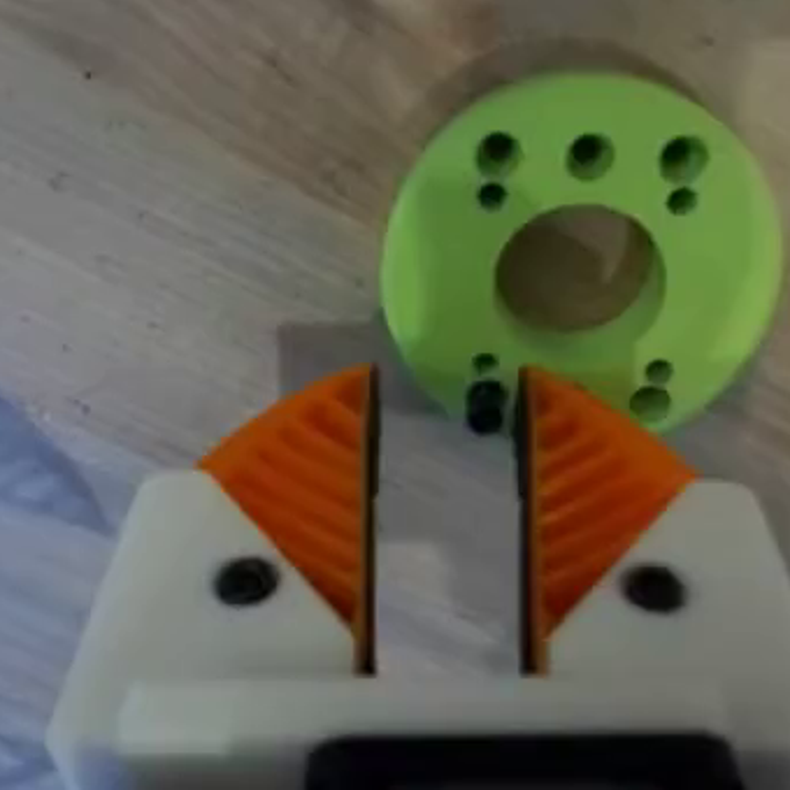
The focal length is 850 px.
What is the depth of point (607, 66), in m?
0.189
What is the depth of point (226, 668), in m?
0.128
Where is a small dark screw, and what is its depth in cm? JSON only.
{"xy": [247, 579], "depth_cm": 14.7}
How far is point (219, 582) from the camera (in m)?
0.145
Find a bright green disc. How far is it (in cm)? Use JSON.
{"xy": [665, 166], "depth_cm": 18.1}
